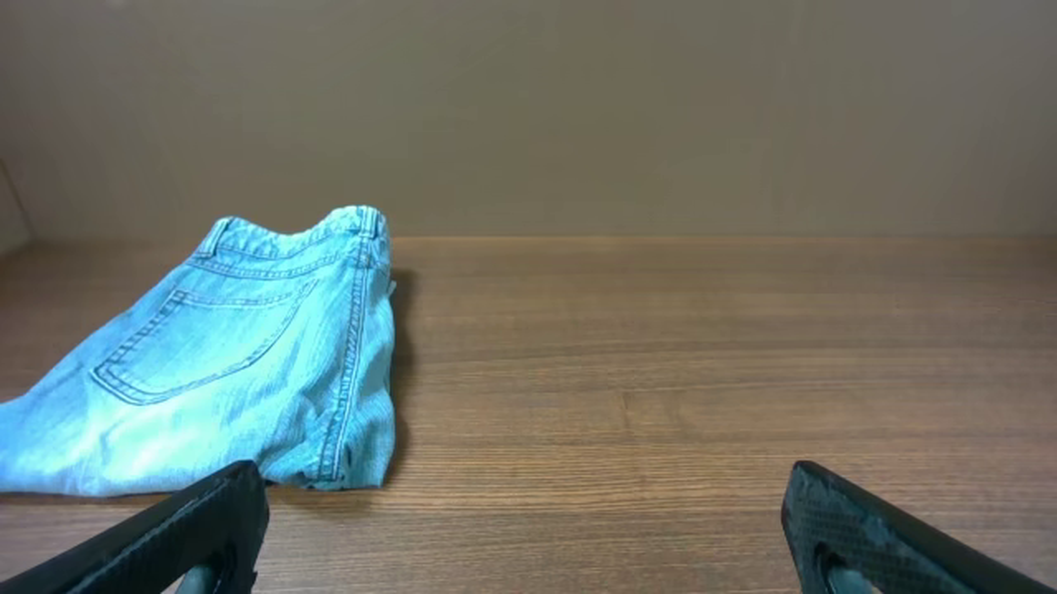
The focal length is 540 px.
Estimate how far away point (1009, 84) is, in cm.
54.9
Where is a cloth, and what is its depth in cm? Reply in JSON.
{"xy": [233, 372], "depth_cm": 34.3}
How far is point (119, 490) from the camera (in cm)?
29.0
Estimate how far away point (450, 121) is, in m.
0.557
